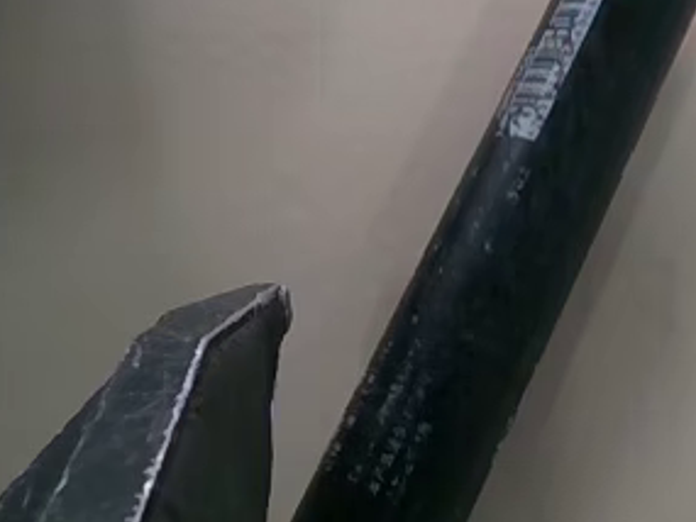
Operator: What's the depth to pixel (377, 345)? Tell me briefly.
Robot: 5.1 inches or so.
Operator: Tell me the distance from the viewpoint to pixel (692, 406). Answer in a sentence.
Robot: It's 4.6 inches away.
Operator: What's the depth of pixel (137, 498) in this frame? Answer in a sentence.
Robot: Its depth is about 2.6 inches.
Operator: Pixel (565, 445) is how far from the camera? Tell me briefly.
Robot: Roughly 4.7 inches.
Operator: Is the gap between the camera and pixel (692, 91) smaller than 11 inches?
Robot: yes
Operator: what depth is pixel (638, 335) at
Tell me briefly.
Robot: Somewhere near 4.8 inches.
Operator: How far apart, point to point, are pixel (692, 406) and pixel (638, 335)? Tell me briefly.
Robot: Roughly 0.4 inches in a straight line.
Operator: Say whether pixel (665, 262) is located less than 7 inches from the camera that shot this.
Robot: yes
